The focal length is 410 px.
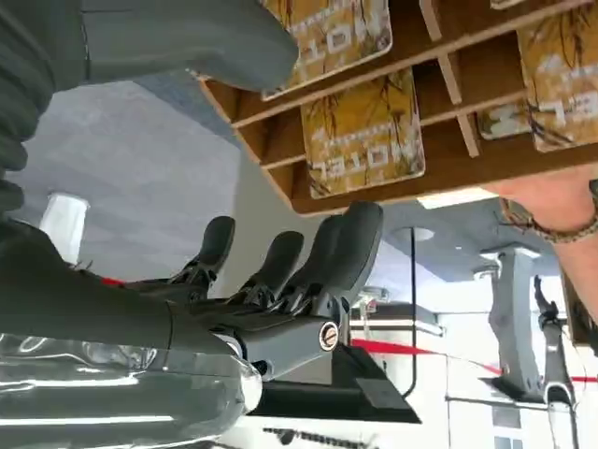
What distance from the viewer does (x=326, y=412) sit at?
63.5cm

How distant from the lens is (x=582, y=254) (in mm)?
402

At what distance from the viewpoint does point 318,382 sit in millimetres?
683

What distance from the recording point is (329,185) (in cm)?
17.1

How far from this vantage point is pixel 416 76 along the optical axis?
6.47 inches

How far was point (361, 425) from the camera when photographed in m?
0.65

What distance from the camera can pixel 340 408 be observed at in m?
0.65
